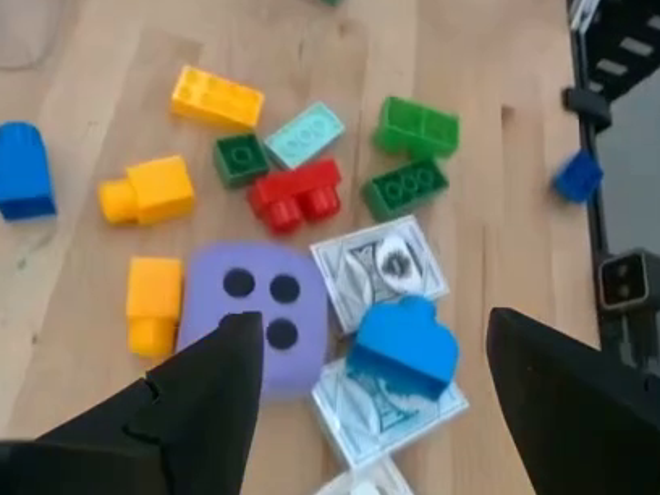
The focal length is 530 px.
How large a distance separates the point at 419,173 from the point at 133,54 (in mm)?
243

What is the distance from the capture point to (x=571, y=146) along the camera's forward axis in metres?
0.515

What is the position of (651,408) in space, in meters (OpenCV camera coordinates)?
(0.039, 0.020, 0.064)

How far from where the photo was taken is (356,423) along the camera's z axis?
1.072 feet

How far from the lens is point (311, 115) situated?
0.422 m

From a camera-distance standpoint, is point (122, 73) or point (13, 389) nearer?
point (13, 389)

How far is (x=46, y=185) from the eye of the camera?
0.317m

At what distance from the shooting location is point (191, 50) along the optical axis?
0.419 meters

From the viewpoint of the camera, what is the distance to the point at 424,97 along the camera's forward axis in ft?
1.569

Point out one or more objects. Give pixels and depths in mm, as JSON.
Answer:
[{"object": "purple die", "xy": [291, 363], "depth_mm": 276}]

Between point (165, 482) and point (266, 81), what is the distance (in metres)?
0.406

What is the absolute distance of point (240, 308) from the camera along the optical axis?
0.279 m

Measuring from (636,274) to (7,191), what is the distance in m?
0.459

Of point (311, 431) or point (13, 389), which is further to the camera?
point (311, 431)

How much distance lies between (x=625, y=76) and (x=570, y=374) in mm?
836

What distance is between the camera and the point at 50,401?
305 mm

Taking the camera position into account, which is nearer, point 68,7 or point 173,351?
point 173,351

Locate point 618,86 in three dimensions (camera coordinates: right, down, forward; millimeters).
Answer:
(432, -242, 779)
